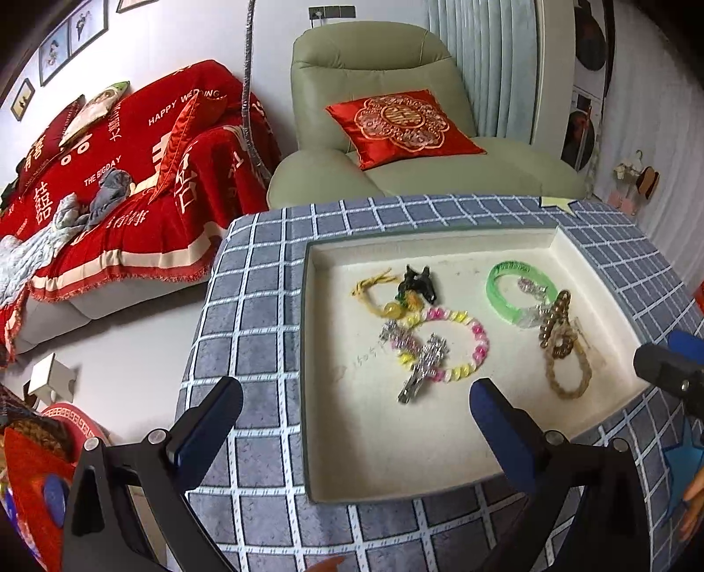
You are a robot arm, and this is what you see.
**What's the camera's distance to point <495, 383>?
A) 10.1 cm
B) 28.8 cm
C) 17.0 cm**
C)

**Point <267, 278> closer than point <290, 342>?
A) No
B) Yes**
A)

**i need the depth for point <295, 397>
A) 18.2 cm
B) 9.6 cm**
A)

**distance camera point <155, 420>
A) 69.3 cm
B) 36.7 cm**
A)

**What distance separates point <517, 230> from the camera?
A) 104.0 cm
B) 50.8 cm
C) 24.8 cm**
C)

